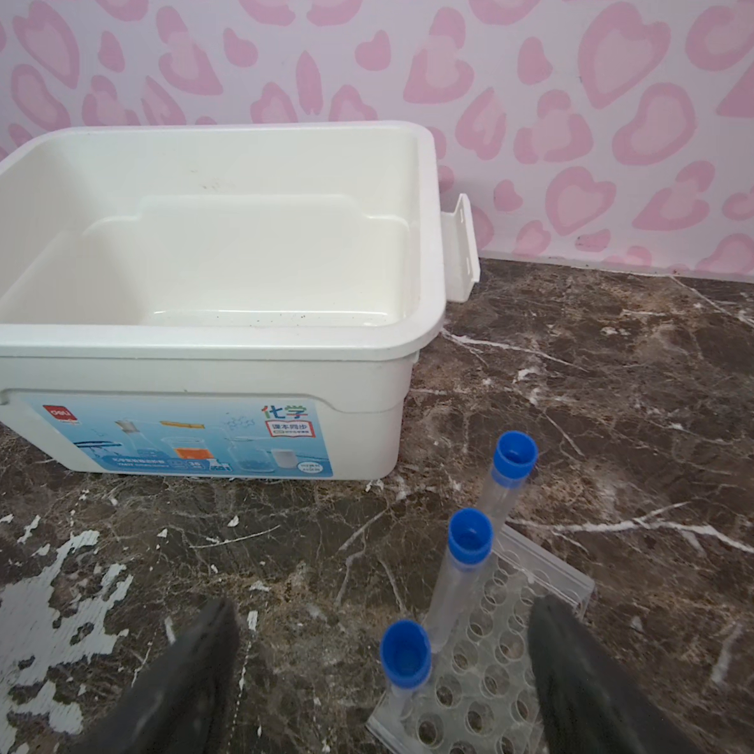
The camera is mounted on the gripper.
### What is the separation between the fingertips and the white bin seen at (201, 384)?
approx. 17.9 centimeters

